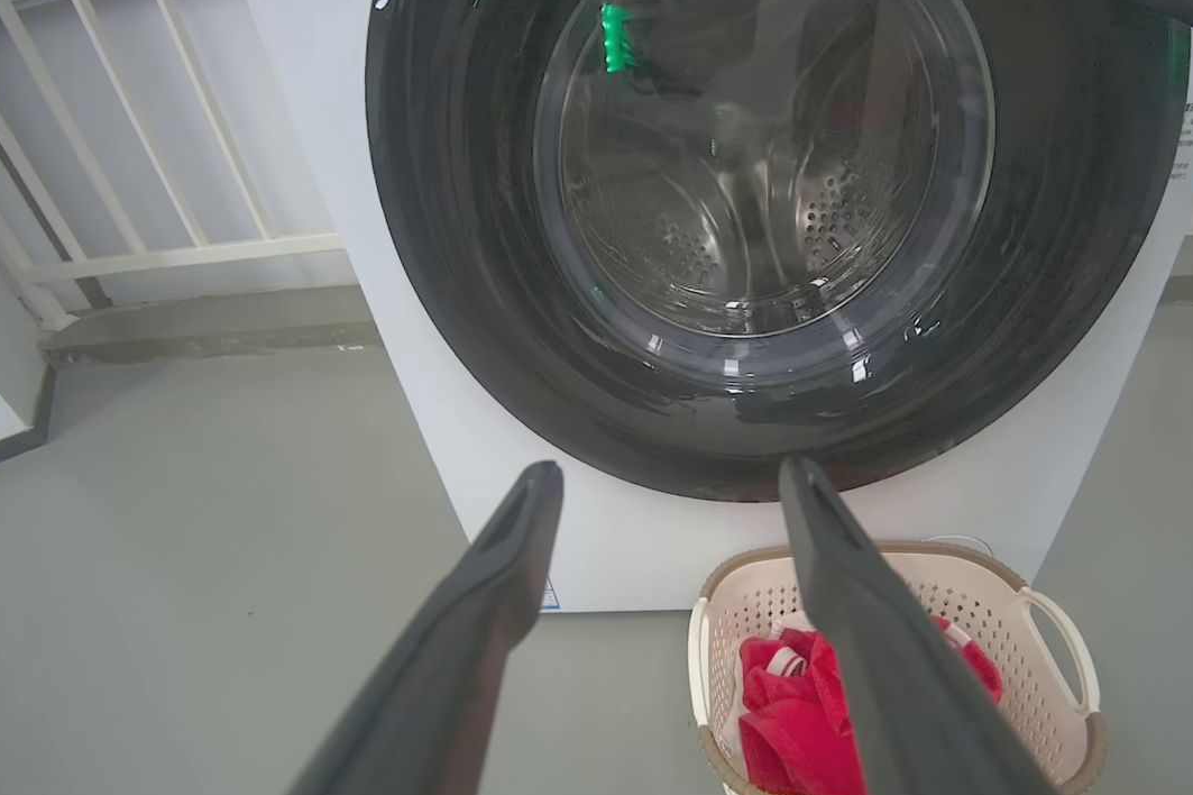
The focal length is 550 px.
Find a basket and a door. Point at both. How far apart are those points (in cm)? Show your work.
Basket: at (1019, 656), depth ≈ 47.8 cm
Door: at (457, 274), depth ≈ 38.4 cm
Offset in the image plane ≈ 55.4 cm
Depth offset = 47.8 − 38.4 = 9.4 cm
Straight-line distance = √(offset in the image plane² + depth offset²) = √(55.4² + 9.4²) = 56.2 cm
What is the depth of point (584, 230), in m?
0.411
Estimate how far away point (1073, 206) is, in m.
0.335
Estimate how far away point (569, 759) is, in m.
0.545
